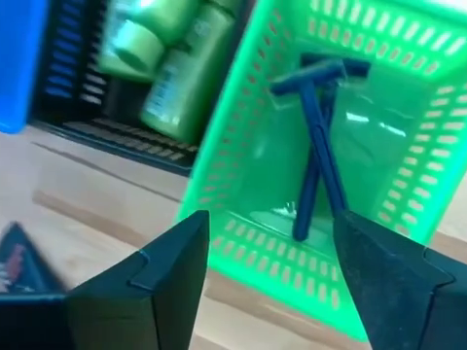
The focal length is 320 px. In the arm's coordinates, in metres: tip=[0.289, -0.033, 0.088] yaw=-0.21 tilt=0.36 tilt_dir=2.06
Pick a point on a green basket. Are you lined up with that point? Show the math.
Green basket: at (413, 120)
Where the gripper would land: (301, 193)
Error right in the picture ≈ 0.064 m
Error up in the picture ≈ 0.045 m
Picture right, in the arm's axes = (cos(yaw), sin(yaw)) = (cos(-0.21), sin(-0.21)) = (0.978, -0.208)
Picture up, in the arm's axes = (-sin(yaw), cos(yaw)) = (0.208, 0.978)
Move = error right · picture right + error up · picture up = 0.064 · (0.978, -0.208) + 0.045 · (0.208, 0.978) = (0.072, 0.031) m
Goal = tip + move = (0.289, -0.033) + (0.072, 0.031) = (0.361, -0.002) m
Distance to move = √(0.072² + 0.031²) = 0.078 m
Lined up (within 0.02 m)? 0.078 ≥ 0.02, so no
